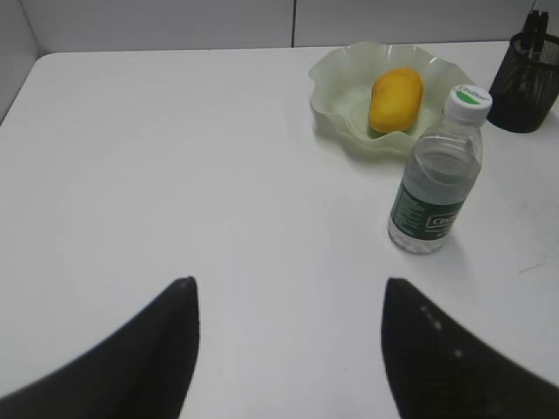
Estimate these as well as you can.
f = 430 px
I'd like the distance from the camera to the surface at (x=71, y=383).
7.0 cm

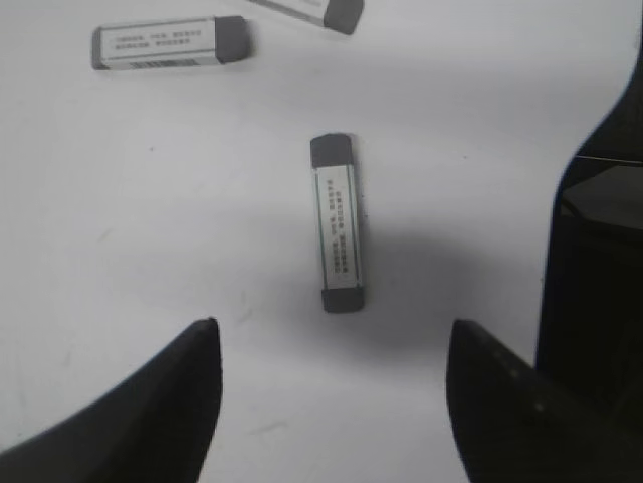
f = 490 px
I'd like the distance from the camera to the surface at (x=151, y=305).
19.8 cm

